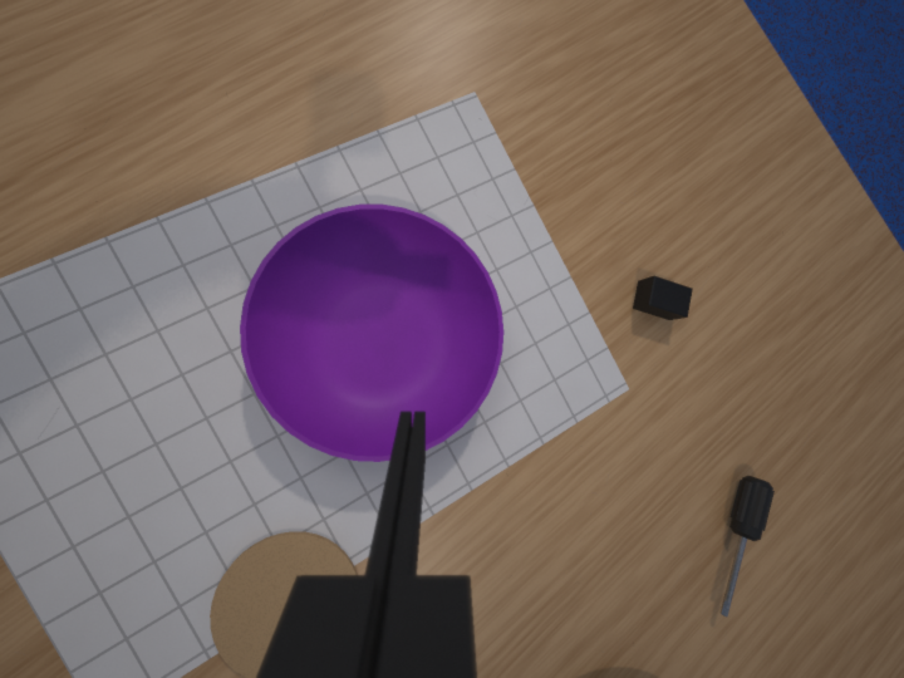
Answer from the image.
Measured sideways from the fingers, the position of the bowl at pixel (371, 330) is 4 centimetres to the left.
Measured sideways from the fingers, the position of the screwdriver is 24 centimetres to the right.
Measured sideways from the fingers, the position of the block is 17 centimetres to the right.
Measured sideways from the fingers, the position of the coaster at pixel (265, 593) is 10 centimetres to the left.
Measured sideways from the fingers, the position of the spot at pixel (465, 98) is 3 centimetres to the right.
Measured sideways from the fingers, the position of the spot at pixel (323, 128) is 7 centimetres to the left.
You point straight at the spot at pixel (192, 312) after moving 15 centimetres to the left and 1 centimetre up.
